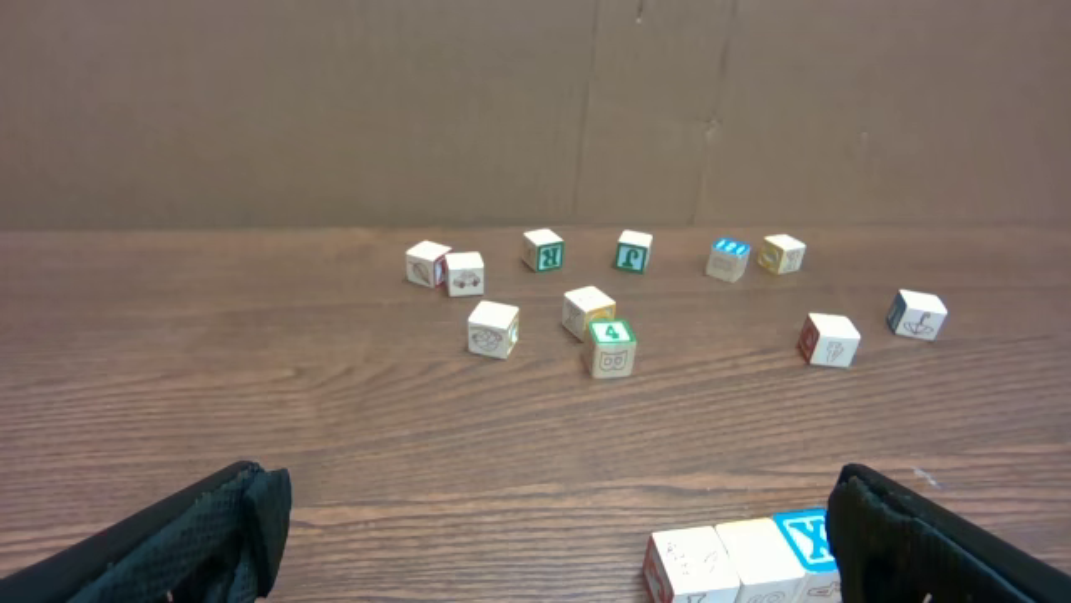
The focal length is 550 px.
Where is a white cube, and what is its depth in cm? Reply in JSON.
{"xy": [830, 337], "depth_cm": 40.6}
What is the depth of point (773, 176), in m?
0.650
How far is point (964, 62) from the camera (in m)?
0.611
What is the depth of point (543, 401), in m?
0.368
